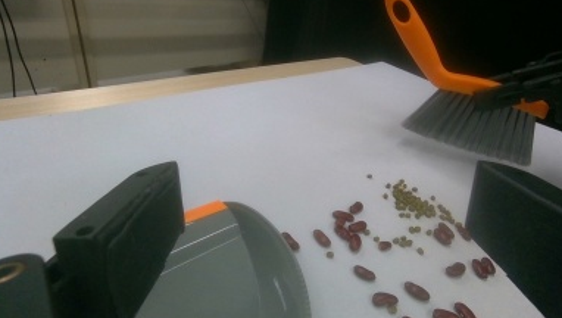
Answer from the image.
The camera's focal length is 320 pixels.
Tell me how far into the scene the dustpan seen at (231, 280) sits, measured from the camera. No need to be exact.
20 cm.
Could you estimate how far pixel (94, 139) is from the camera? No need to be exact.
30 cm.
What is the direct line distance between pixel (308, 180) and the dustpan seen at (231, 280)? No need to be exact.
13 cm.
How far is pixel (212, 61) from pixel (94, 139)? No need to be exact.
147 cm.
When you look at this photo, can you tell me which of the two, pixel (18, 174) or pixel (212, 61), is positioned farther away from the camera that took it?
Pixel (212, 61).
